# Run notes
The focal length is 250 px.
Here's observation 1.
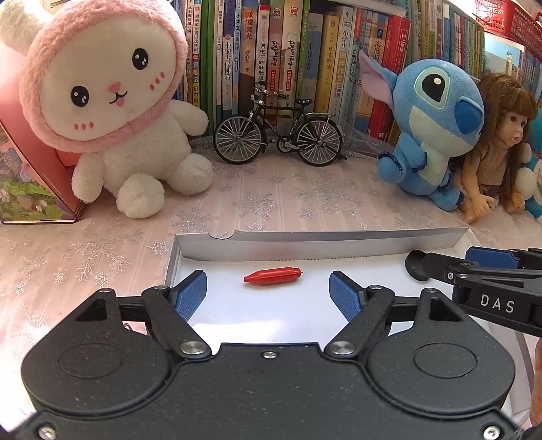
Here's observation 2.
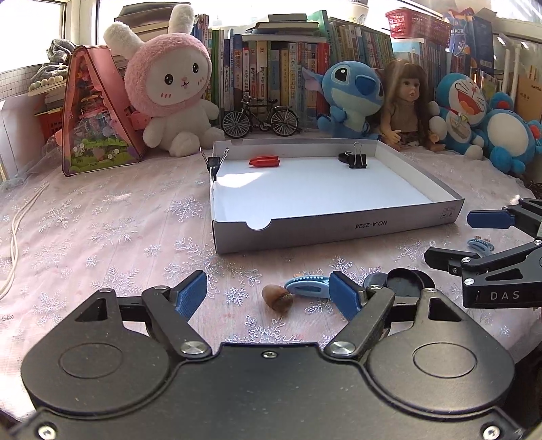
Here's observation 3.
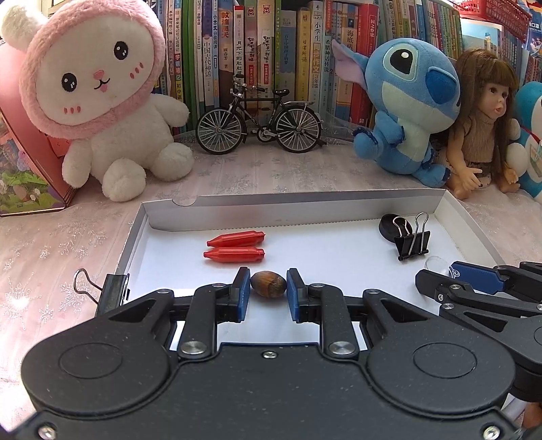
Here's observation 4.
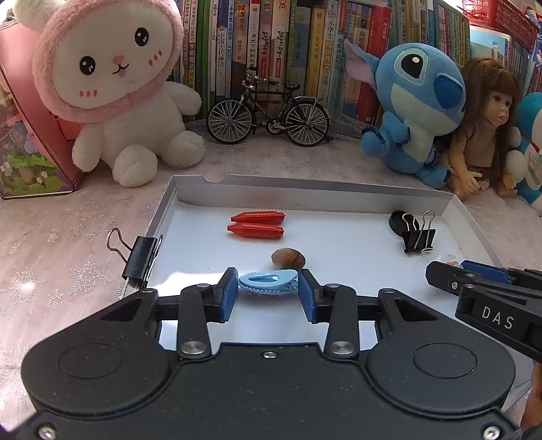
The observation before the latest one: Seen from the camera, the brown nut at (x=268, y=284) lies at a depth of 0.155 m.
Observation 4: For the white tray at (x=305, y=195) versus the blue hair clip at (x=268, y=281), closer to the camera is the blue hair clip.
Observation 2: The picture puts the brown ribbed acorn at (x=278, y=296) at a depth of 0.166 m.
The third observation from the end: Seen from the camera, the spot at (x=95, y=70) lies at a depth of 0.298 m.
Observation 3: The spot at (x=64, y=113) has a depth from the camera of 0.161 m.
